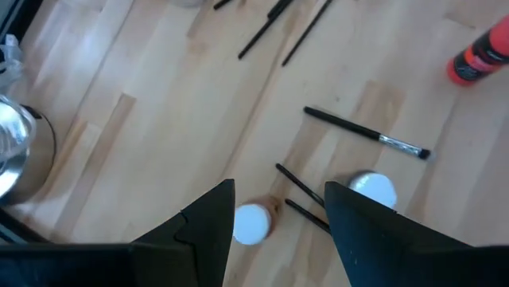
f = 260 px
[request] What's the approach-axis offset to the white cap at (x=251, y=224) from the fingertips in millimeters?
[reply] 53 millimeters
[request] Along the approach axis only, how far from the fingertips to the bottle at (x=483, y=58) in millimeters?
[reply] 137 millimeters
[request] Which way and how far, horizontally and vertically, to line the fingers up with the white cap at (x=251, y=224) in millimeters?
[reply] left 14 millimeters, down 57 millimeters
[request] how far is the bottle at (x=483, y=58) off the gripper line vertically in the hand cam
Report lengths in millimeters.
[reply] up 51 millimeters
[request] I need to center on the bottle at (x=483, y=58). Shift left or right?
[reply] right
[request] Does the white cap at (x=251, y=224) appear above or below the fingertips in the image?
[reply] below
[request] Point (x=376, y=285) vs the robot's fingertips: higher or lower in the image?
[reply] lower
